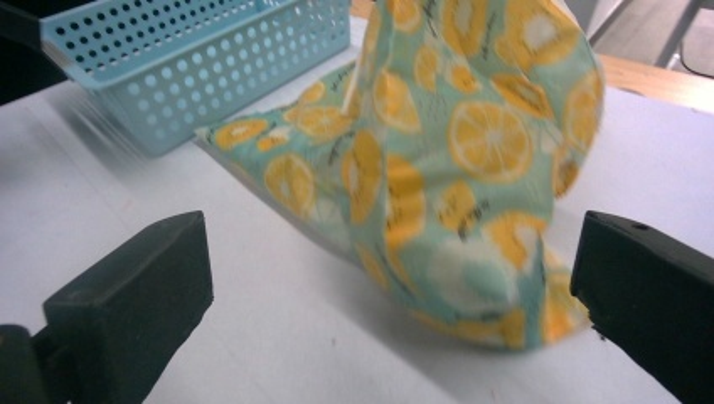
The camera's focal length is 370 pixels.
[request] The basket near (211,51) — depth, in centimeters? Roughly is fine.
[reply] Approximately 33 centimeters.
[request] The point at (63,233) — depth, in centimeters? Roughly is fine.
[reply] The depth is 29 centimeters.
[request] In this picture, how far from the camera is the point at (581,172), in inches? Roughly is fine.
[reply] It's about 11 inches away.
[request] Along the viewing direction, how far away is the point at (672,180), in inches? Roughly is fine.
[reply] Maybe 10 inches.
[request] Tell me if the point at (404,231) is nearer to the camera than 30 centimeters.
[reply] yes
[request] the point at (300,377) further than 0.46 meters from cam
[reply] no
